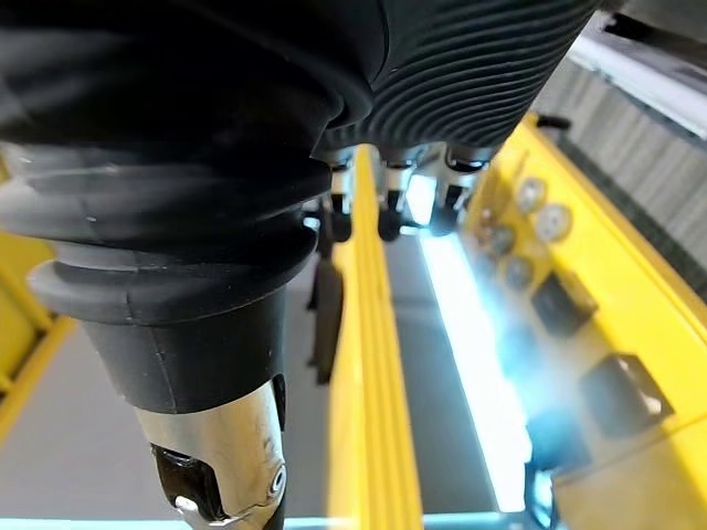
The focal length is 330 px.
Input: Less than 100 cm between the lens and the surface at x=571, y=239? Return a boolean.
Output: True
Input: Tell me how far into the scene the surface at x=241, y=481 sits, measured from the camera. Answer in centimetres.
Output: 6.9
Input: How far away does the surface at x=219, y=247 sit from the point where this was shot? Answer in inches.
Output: 2.0
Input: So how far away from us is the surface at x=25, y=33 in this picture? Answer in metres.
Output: 0.037
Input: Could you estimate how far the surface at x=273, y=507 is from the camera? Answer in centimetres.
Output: 7.9
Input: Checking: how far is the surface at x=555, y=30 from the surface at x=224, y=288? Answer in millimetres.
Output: 80
